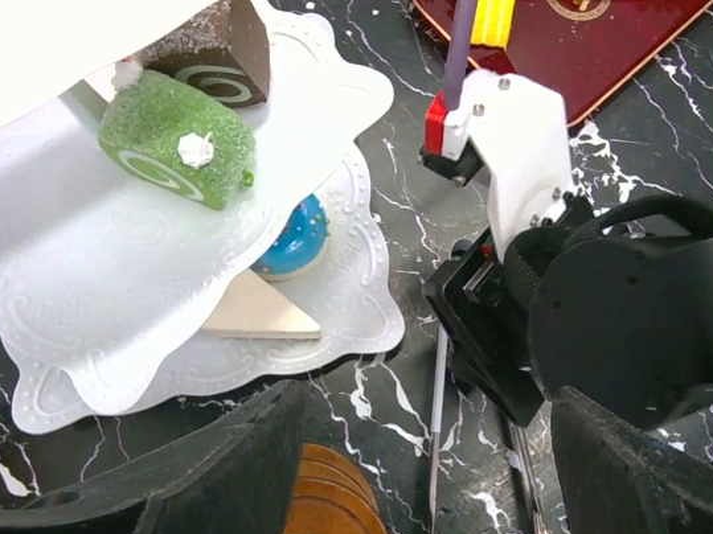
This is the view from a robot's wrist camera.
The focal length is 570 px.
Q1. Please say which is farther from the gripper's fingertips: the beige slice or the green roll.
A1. the beige slice

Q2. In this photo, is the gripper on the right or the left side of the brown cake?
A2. right

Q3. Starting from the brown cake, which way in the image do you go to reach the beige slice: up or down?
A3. down

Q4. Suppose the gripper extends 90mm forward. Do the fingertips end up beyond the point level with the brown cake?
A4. no

